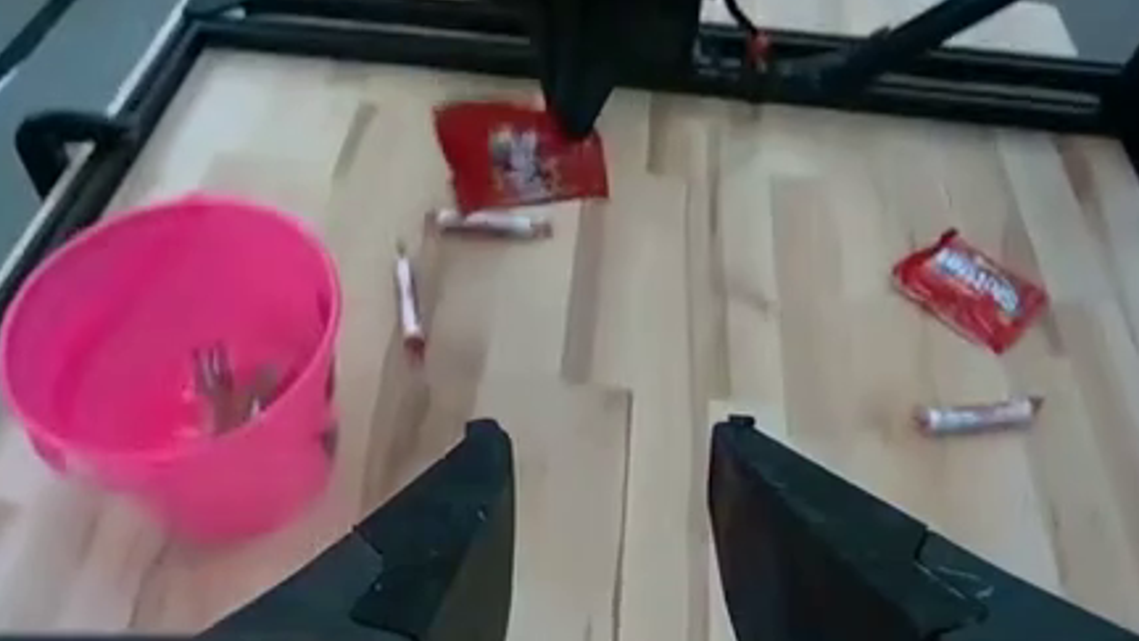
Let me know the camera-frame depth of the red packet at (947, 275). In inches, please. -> 21.4 inches
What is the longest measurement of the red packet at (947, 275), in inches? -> 3.1 inches
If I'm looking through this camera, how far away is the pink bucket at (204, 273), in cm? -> 44.4 centimetres
